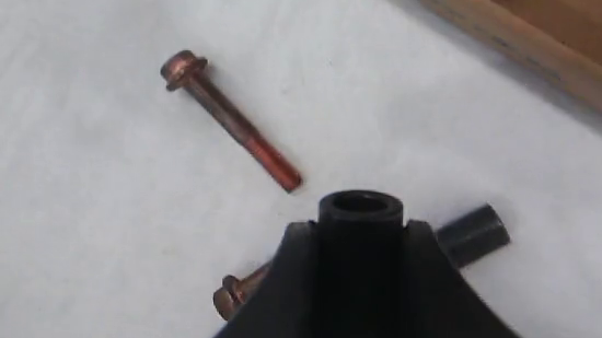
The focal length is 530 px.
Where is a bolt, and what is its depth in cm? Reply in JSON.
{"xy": [183, 71], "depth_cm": 20.6}
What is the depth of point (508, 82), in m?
0.21
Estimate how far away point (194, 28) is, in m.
0.21
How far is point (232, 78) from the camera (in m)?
0.21
